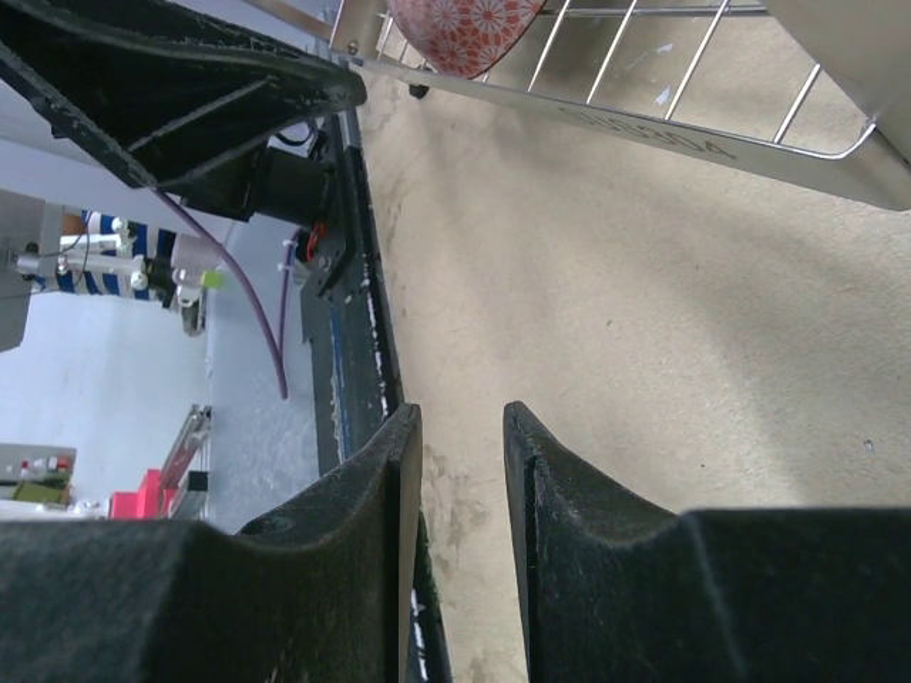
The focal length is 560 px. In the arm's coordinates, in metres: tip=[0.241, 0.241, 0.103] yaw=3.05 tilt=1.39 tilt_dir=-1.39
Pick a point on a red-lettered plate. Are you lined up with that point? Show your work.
Red-lettered plate: at (463, 36)
Spot straight below the gripper: (674, 441)
Error right in the picture ~ -0.033 m
Error up in the picture ~ 0.181 m
Picture right, in the arm's axes = (cos(yaw), sin(yaw)) = (cos(3.05), sin(3.05)) = (-0.996, 0.091)
Picture up, in the arm's axes = (-sin(yaw), cos(yaw)) = (-0.091, -0.996)
Move = error right * picture right + error up * picture up = -0.033 * (-0.996, 0.091) + 0.181 * (-0.091, -0.996) = (0.016, -0.183) m
New position = tip + move = (0.241, 0.241) + (0.016, -0.183) = (0.257, 0.058) m
Length of the move = sqrt(0.016**2 + (-0.183)**2) = 0.184 m
Lined up (within 0.02 m)? 0.184 >= 0.02, so no
